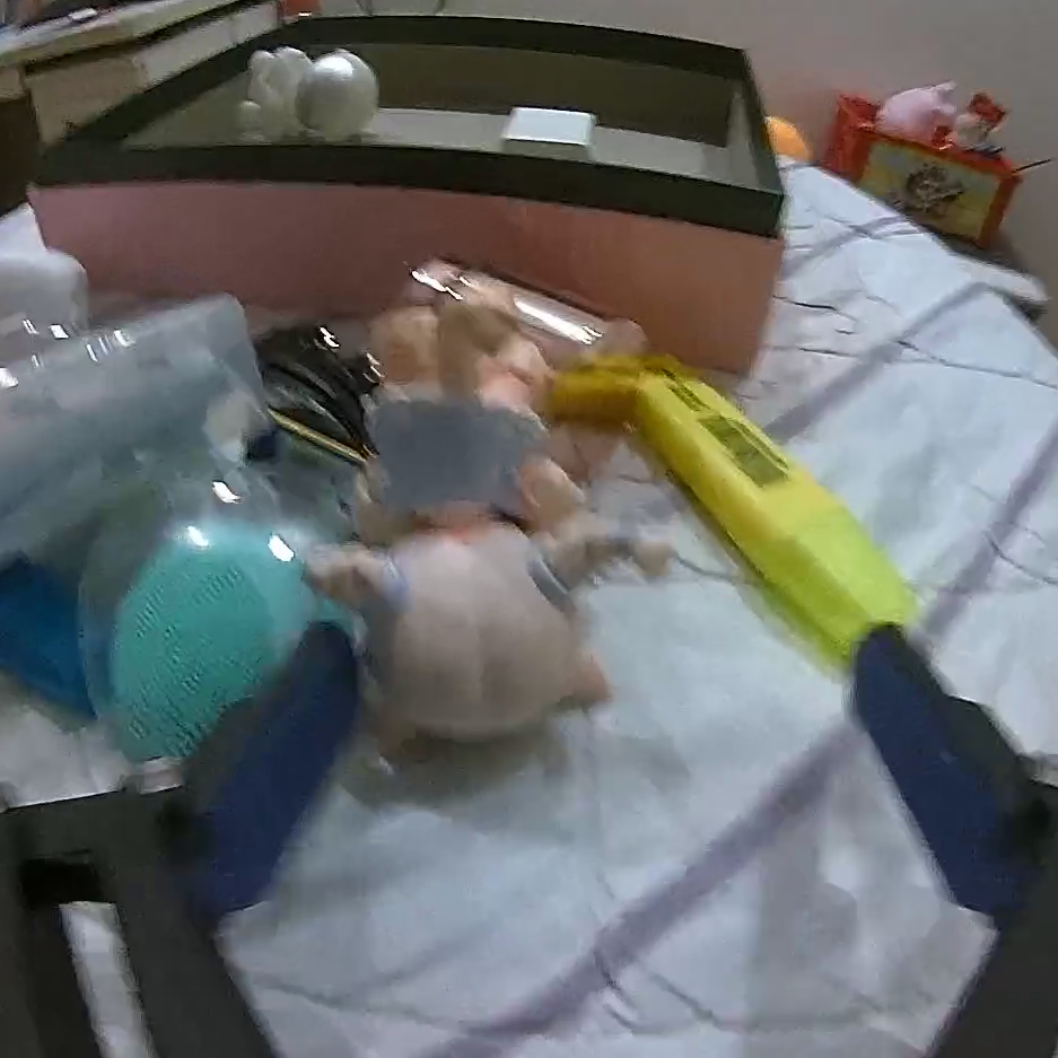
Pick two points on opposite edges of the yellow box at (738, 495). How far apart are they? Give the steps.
True size ≈ 2.5 cm
Opposite edges: (710, 527), (781, 447)
Apparent size = √((781 − 710)² + (527 − 447)²) = 107 px
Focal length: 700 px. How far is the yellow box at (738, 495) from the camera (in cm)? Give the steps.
Distance = focal length × true size / apparent size = 700 × 2.5 / 107 = 16.4 cm
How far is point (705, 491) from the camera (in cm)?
16.1
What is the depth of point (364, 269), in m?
0.198
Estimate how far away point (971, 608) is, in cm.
14.7
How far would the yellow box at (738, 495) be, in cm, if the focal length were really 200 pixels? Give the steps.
Distance = focal length × true size / apparent size = 200 × 2.5 / 107 = 4.7 cm
